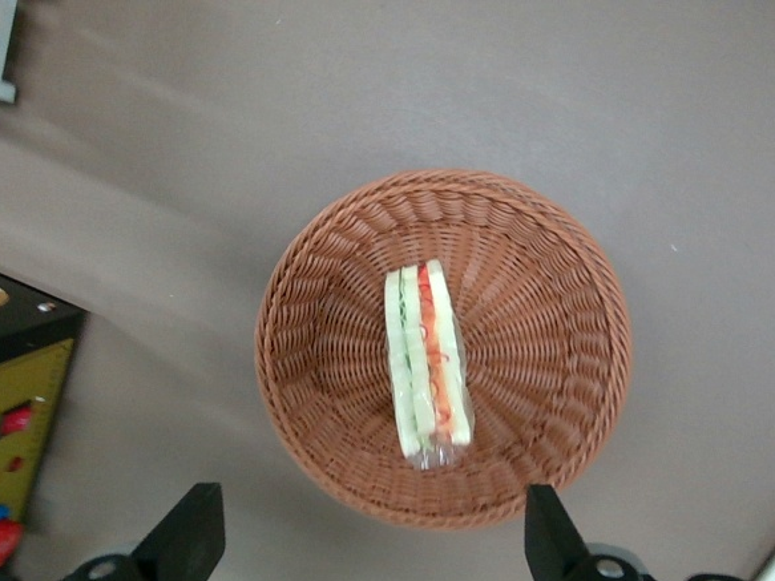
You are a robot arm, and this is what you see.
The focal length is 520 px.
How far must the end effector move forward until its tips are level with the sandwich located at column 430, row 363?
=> 20.0 centimetres forward.
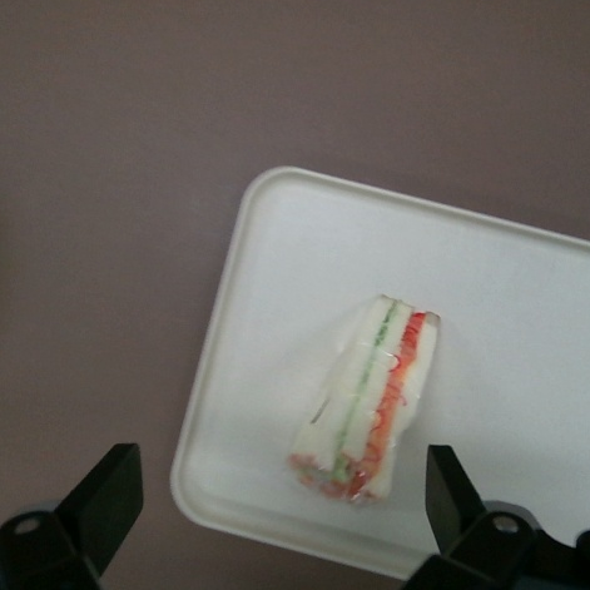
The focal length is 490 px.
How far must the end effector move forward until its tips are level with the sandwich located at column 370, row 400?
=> 12.9 centimetres forward.
